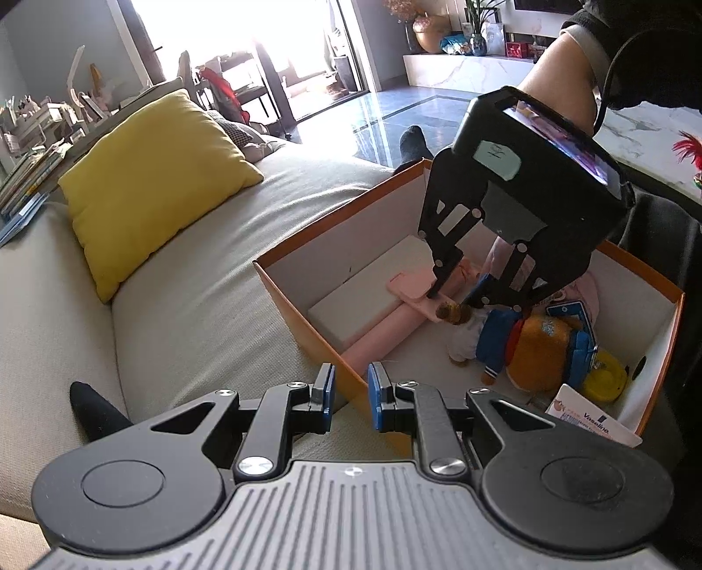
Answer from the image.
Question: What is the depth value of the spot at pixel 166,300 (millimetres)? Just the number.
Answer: 441

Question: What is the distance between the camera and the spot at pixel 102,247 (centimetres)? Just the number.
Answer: 52.4

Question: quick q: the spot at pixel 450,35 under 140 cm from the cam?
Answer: No.

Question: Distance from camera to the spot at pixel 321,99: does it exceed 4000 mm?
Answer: No.

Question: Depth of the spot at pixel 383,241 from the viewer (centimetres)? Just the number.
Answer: 33.0

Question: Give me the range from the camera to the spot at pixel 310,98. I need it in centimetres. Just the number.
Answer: 259.5

